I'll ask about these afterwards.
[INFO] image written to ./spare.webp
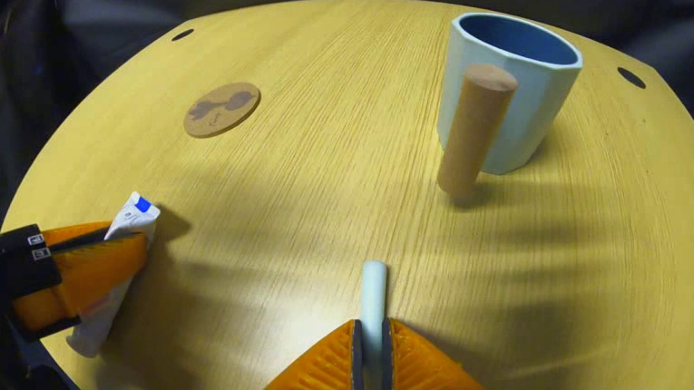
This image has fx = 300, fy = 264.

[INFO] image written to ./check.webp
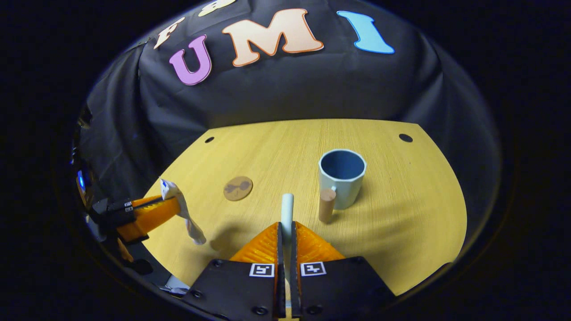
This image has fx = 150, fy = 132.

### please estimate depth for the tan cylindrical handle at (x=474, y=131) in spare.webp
0.115 meters

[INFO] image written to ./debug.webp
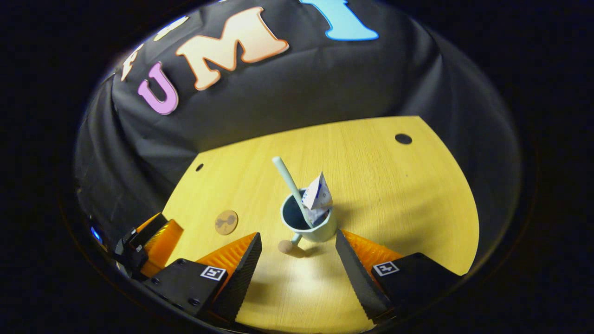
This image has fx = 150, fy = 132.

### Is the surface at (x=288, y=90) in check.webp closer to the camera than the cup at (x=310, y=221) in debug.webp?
no

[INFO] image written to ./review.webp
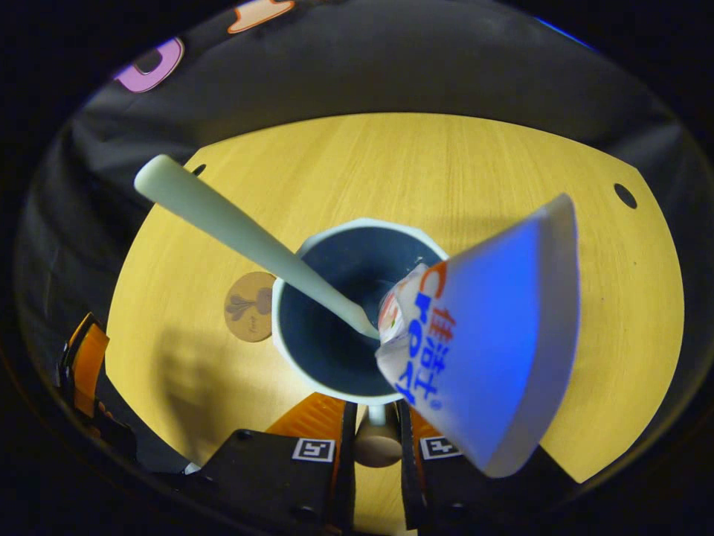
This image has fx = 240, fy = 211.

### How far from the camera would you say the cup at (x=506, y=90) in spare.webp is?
0.092 meters

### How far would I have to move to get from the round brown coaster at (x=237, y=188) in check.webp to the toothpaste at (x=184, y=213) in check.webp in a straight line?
0.185 meters

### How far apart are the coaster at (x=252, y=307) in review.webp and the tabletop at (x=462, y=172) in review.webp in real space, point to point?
0.295 meters

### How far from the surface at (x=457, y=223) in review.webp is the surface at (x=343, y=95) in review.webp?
0.341 meters

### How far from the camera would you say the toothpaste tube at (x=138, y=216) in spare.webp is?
0.166 meters

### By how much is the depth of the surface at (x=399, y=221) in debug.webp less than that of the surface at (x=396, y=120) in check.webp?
0.257 meters

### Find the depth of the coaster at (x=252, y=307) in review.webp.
0.232 meters

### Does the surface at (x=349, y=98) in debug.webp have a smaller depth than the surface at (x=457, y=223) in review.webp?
no

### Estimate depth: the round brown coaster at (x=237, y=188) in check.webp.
0.347 meters

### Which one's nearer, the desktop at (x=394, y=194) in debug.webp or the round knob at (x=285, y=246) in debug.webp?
the round knob

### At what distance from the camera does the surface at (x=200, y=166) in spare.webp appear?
0.222 meters

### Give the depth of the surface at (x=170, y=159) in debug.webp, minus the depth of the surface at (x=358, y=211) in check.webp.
0.322 meters

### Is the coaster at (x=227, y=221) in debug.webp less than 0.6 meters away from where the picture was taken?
yes

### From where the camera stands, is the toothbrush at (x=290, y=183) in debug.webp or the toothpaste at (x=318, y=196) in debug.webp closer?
the toothpaste

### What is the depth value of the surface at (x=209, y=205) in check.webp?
0.317 meters

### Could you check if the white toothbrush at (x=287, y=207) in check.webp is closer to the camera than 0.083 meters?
no

